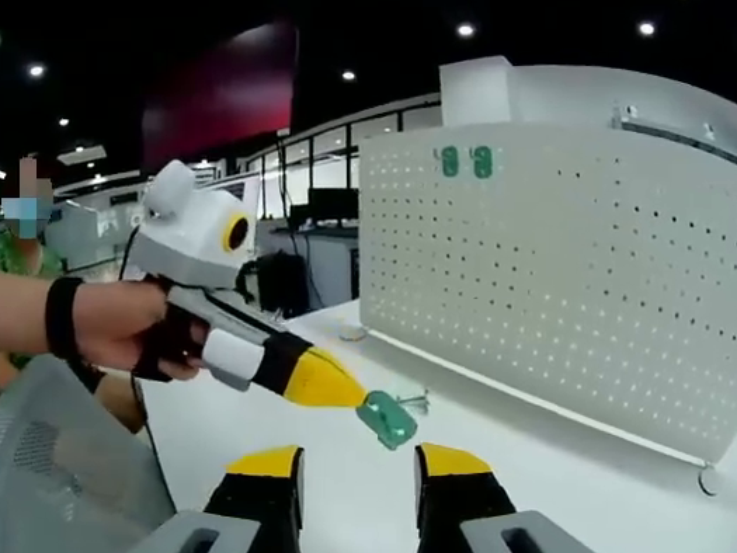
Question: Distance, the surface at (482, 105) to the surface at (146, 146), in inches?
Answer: 103.1 inches

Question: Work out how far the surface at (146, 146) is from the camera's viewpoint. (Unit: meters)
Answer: 0.684 meters

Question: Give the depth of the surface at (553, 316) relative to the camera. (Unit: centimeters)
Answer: 32.0 centimeters

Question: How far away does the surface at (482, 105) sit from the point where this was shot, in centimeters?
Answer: 226.9 centimeters

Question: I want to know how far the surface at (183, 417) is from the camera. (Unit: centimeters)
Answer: 30.6 centimeters

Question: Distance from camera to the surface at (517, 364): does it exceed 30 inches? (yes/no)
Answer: No

